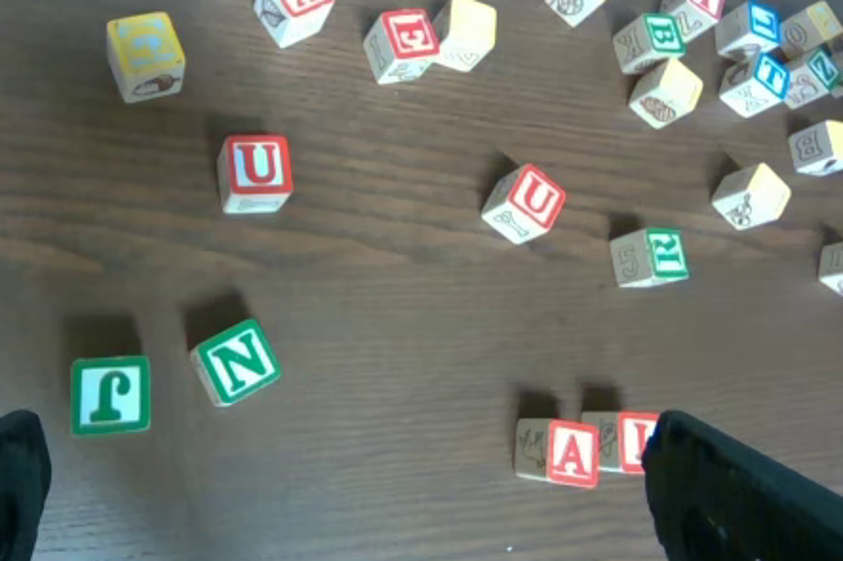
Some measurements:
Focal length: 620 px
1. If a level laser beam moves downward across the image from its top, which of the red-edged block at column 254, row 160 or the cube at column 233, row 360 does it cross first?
The red-edged block.
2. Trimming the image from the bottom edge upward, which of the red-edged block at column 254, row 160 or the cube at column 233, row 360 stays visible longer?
The red-edged block.
